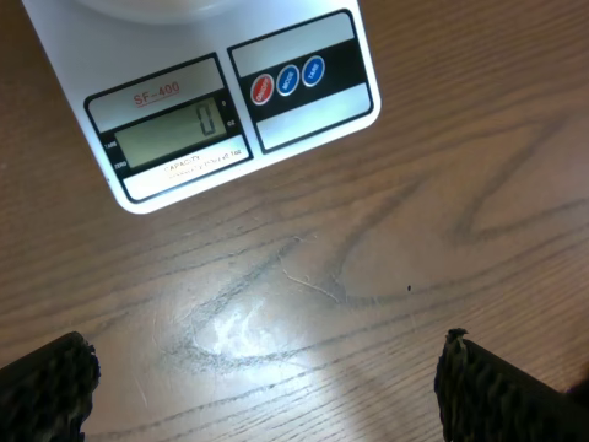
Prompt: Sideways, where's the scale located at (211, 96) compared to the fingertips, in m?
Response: left: 0.029

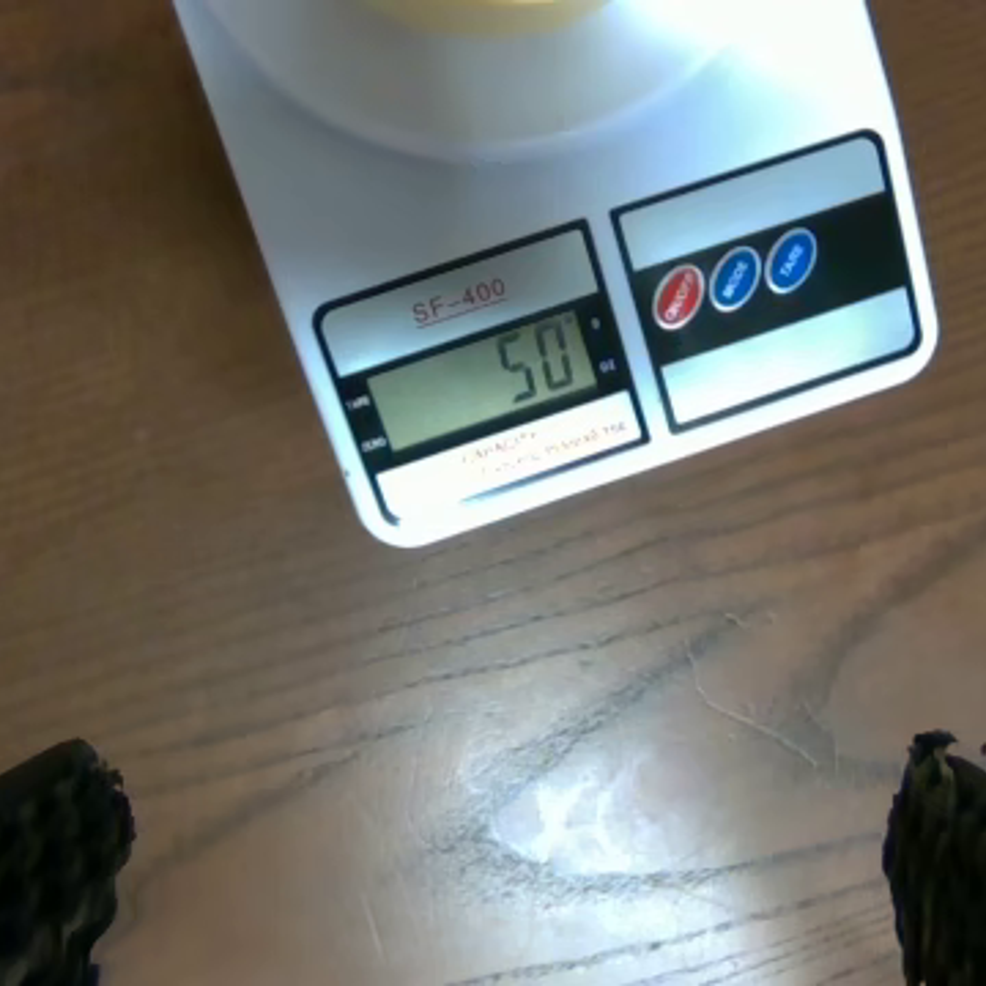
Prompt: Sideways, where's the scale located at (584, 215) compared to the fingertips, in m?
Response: right: 0.016

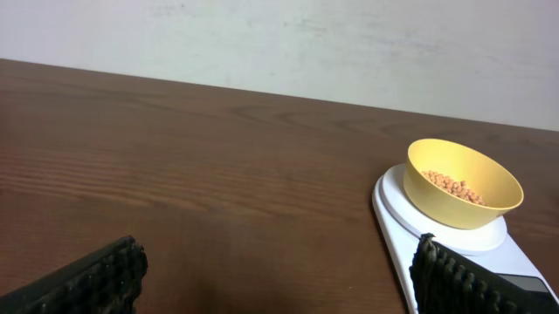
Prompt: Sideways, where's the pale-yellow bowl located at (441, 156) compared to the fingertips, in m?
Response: right: 0.201

